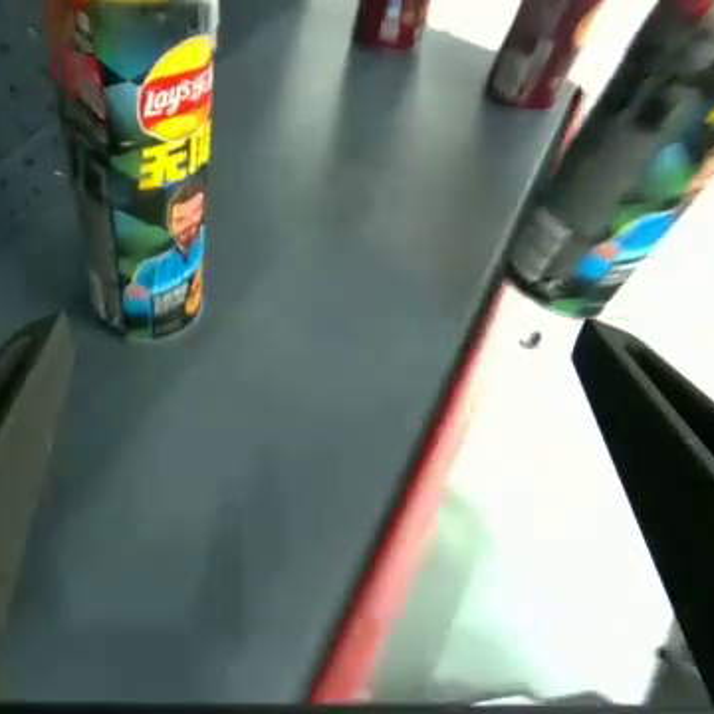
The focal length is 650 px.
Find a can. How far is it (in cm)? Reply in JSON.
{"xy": [131, 46], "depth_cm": 22.7}
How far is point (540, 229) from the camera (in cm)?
34.6
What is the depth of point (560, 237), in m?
0.334
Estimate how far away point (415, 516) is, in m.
0.342
